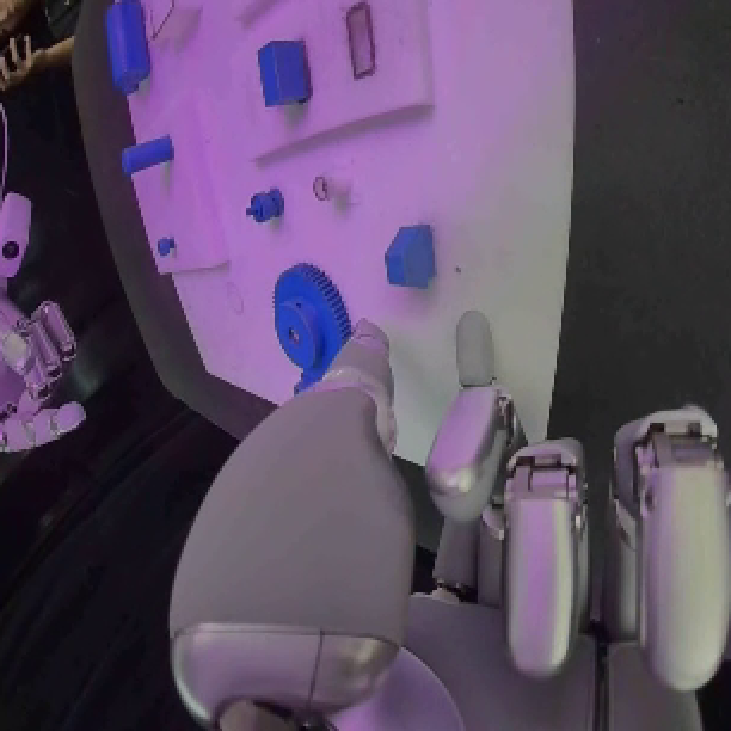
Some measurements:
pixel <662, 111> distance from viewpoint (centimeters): 6
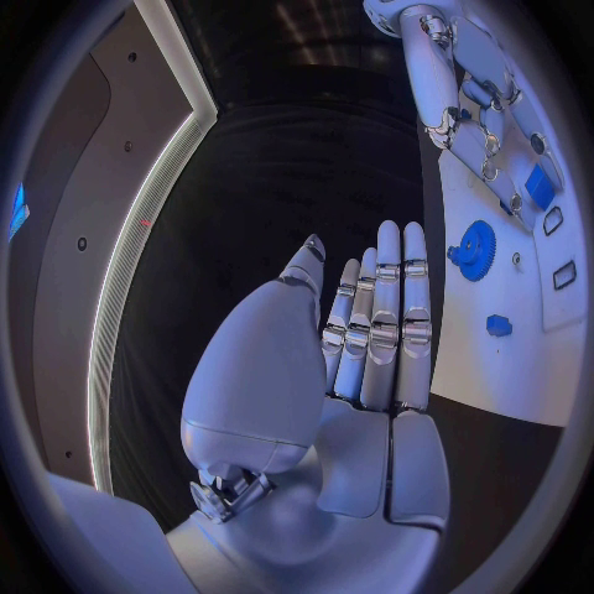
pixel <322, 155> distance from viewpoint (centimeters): 73
